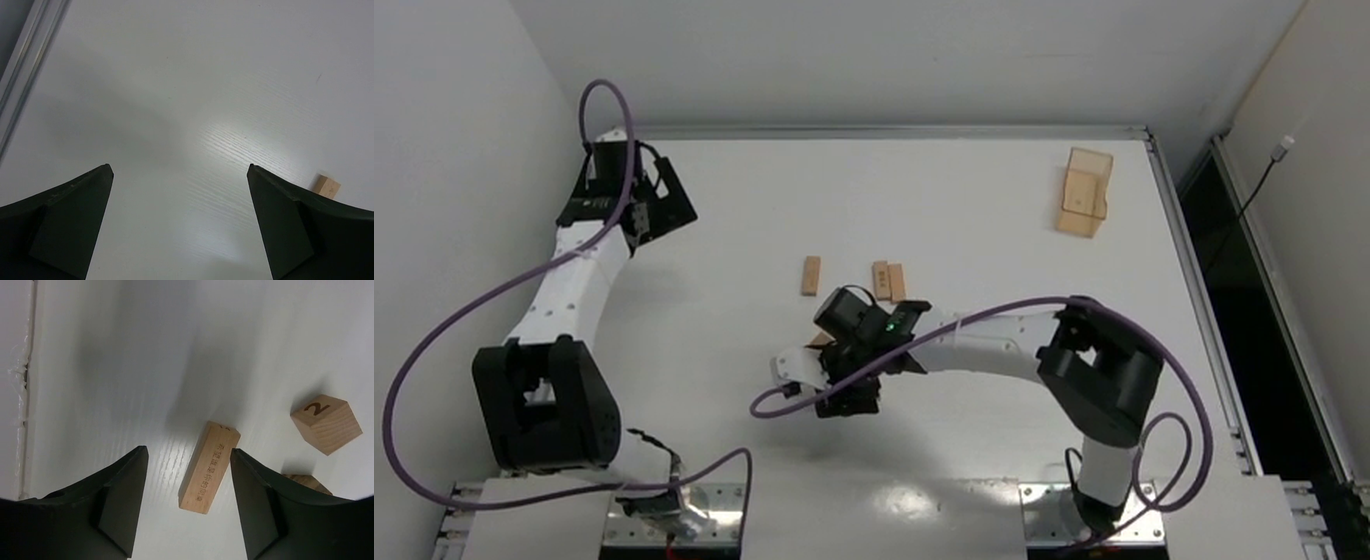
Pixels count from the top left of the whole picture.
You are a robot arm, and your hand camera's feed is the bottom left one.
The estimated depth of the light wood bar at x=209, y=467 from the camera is 7.0 inches.
